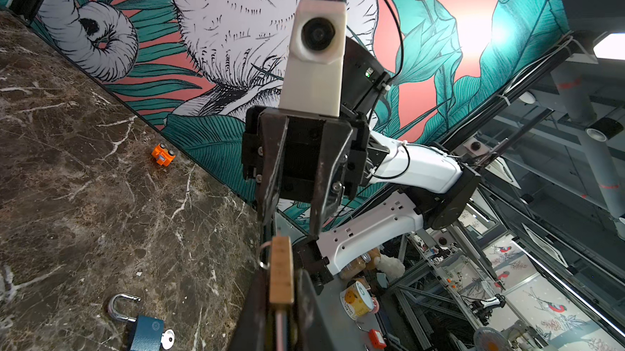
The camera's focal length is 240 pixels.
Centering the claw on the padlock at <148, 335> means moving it one hundred fifty-seven millimetres to the left and two hundred thirty-three millimetres down.
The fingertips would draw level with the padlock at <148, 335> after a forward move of one hundred four millimetres.
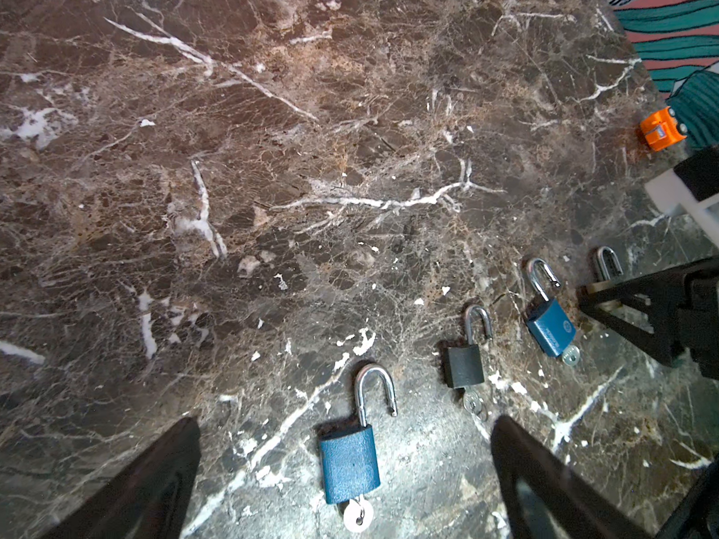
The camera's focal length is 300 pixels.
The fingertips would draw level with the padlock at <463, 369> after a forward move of one hundred ten millimetres.
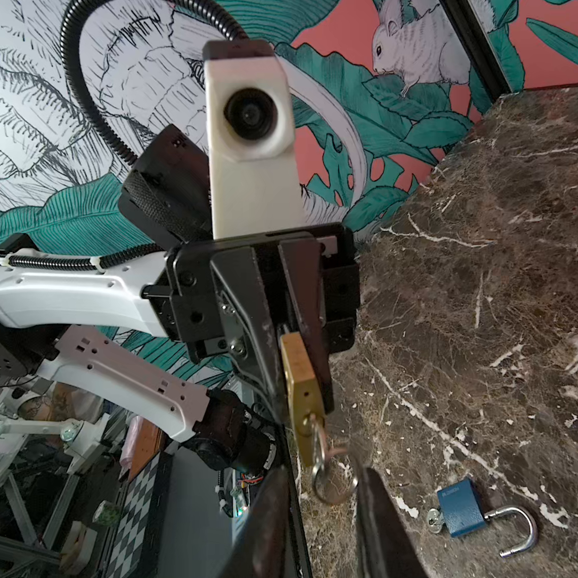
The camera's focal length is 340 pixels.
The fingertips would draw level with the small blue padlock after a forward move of one hundred twenty-two millimetres.
